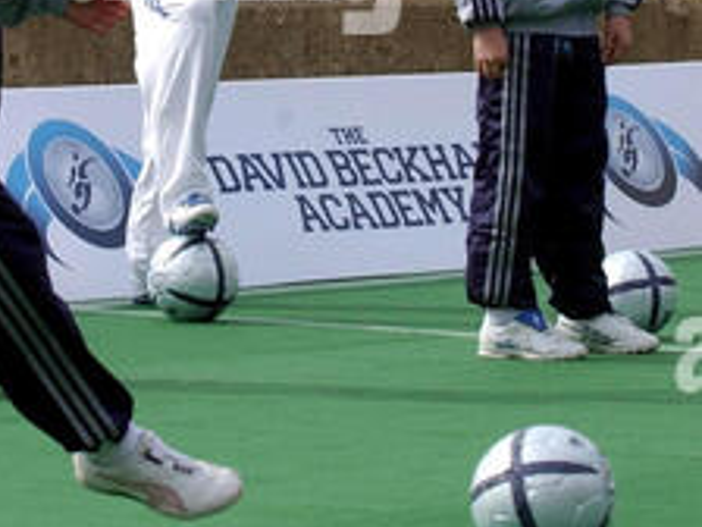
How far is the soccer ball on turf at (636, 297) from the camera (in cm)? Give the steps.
Edge pixels: (647, 251), (648, 332)
Physical span ≈ 25.4 cm
Apparent span = √((648 - 647)² + (332 - 251)²) = 81 px
Focal length ≈ 3550 px
Distance = focal length · physical span / apparent span = 3550 · 25.4 / 81 = 1113.2 cm
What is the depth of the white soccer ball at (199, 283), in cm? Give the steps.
Edge pixels: (148, 277), (238, 277)
Physical span ≈ 29.3 cm
Apparent span = 238 - 148 = 90 px
Distance = focal length · physical span / apparent span = 3550 · 29.3 / 90 = 1155.7 cm
